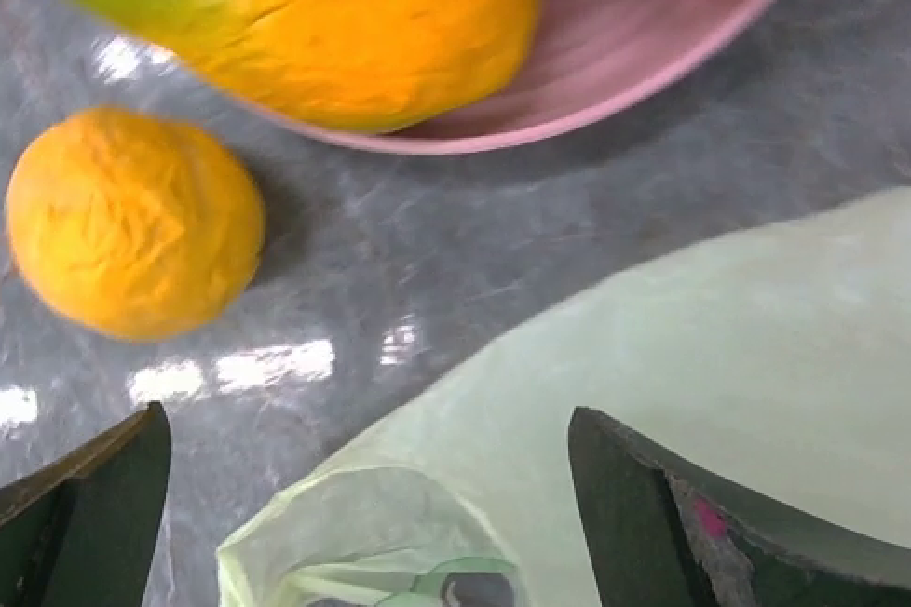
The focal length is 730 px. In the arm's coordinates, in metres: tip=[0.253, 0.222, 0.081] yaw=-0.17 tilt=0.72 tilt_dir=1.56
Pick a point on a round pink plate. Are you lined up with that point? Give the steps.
Round pink plate: at (625, 32)
Where the gripper would land, going straight down: (404, 365)
Error right in the picture: about 0.059 m
Error up in the picture: about 0.090 m
Picture right, in the arm's axes = (cos(yaw), sin(yaw)) = (cos(-0.17), sin(-0.17)) = (0.986, -0.169)
Picture up, in the arm's axes = (-sin(yaw), cos(yaw)) = (0.169, 0.986)
Move = error right * picture right + error up * picture up = 0.059 * (0.986, -0.169) + 0.090 * (0.169, 0.986) = (0.073, 0.079) m
Target = tip + move = (0.253, 0.222) + (0.073, 0.079) = (0.326, 0.301) m
Distance to move = sqrt(0.073^2 + 0.079^2) = 0.108 m
Lined up (within 0.02 m)? 0.108 >= 0.02, so no
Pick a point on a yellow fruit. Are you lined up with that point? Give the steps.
Yellow fruit: at (135, 218)
Where the gripper would land, going straight down: (404, 365)
Error right in the picture: about -0.053 m
Error up in the picture: about 0.045 m
Picture right, in the arm's axes = (cos(yaw), sin(yaw)) = (cos(-0.17), sin(-0.17)) = (0.986, -0.169)
Picture up, in the arm's axes = (-sin(yaw), cos(yaw)) = (0.169, 0.986)
Move = error right * picture right + error up * picture up = -0.053 * (0.986, -0.169) + 0.045 * (0.169, 0.986) = (-0.045, 0.053) m
Target = tip + move = (0.253, 0.222) + (-0.045, 0.053) = (0.208, 0.275) m
Distance to move = sqrt((-0.045)^2 + 0.053^2) = 0.070 m
Lined up (within 0.02 m)? 0.070 >= 0.02, so no
